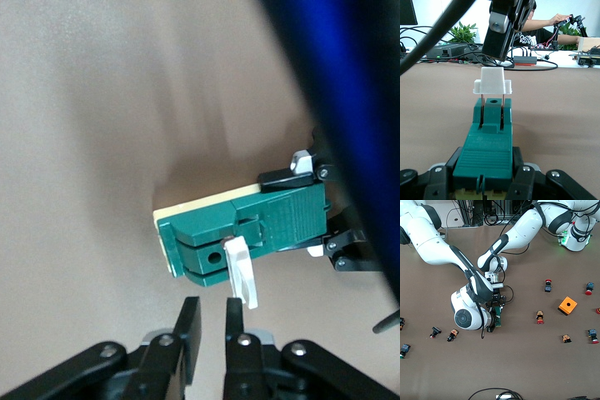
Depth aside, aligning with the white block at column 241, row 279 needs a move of 0.6 inches right and 0.4 inches up.
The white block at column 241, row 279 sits 7.6 inches from the camera.
